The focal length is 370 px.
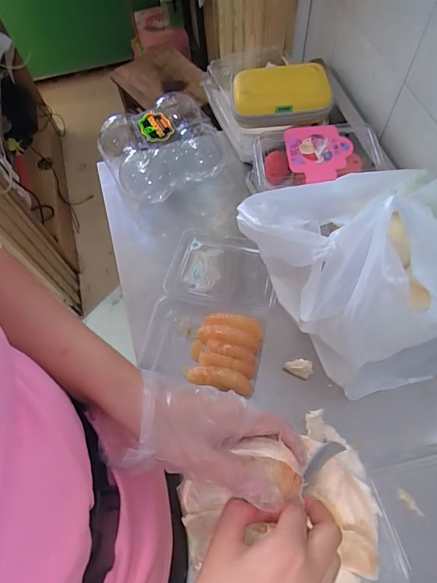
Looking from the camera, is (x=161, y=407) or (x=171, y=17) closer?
(x=161, y=407)

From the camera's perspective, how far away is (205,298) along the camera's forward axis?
56.3cm

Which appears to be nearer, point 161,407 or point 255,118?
point 161,407

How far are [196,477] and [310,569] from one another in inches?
3.74

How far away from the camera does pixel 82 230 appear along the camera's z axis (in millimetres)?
1613

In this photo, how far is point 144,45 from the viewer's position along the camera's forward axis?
1802mm

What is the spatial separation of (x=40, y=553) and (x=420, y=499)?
42.8 centimetres

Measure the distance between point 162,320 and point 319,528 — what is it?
35.6 centimetres

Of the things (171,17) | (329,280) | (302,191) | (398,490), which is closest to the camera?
(329,280)

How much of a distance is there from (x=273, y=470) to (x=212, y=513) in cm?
6.5

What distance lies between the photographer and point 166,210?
0.68 meters

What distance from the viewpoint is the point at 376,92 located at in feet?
2.47

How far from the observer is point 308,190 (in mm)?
391

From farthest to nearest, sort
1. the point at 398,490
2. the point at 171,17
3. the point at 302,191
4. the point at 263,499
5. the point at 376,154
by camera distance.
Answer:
the point at 171,17, the point at 376,154, the point at 398,490, the point at 302,191, the point at 263,499

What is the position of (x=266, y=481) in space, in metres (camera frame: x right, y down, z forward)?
(0.038, 0.148, 0.289)

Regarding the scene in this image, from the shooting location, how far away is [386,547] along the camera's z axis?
42.4cm

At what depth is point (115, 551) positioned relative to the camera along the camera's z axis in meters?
0.29

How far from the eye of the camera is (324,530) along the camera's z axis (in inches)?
10.74

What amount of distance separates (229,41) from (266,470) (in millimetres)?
882

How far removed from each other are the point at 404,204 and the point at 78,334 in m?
0.28

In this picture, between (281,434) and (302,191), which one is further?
(302,191)

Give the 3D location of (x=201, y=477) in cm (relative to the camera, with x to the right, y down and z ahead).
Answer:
(-1.2, 14.0, 28.0)

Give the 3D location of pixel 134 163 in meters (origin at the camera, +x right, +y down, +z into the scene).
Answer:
(-0.153, -0.232, 0.672)
